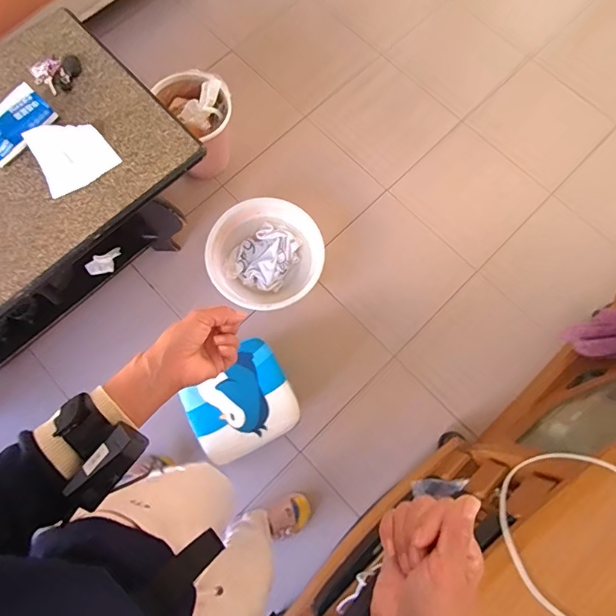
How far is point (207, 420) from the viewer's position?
105.8cm

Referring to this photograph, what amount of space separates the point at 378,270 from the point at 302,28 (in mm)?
1028

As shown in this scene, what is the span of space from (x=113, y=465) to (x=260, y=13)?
1.809 m

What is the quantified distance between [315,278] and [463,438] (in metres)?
0.611

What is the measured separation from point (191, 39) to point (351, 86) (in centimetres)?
68.5

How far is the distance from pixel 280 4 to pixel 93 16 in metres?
0.700

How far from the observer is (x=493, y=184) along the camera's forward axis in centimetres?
145.2

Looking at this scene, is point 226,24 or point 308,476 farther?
point 226,24

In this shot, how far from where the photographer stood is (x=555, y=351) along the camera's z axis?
130.6cm

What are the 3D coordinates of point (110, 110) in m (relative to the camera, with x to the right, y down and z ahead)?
(-0.463, -0.462, 0.949)

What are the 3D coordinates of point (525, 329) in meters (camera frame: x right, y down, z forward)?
(0.663, 0.064, 1.341)

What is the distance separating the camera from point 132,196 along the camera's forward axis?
913mm

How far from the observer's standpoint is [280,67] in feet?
4.974

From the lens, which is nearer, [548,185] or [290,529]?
[290,529]

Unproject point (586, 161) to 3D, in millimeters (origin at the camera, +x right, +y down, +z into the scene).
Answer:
(945, -500, 1463)

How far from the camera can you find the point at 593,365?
3.835ft

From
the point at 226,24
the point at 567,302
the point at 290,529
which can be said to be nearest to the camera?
the point at 290,529

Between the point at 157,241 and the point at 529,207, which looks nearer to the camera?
the point at 157,241

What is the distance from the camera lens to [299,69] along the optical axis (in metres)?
1.524

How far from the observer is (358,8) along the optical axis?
1636 mm

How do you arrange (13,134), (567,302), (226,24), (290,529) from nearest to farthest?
(13,134), (290,529), (567,302), (226,24)

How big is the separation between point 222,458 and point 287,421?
0.180 meters

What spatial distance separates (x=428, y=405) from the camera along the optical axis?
50.86 inches
